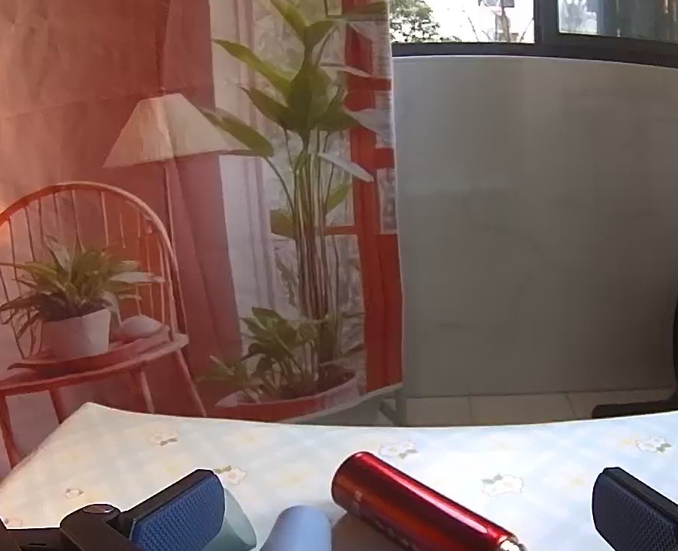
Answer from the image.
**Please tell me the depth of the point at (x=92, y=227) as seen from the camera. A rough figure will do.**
1.0 meters

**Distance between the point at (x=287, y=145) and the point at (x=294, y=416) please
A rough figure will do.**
0.6 meters

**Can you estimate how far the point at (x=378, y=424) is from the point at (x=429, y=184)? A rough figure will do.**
0.6 meters

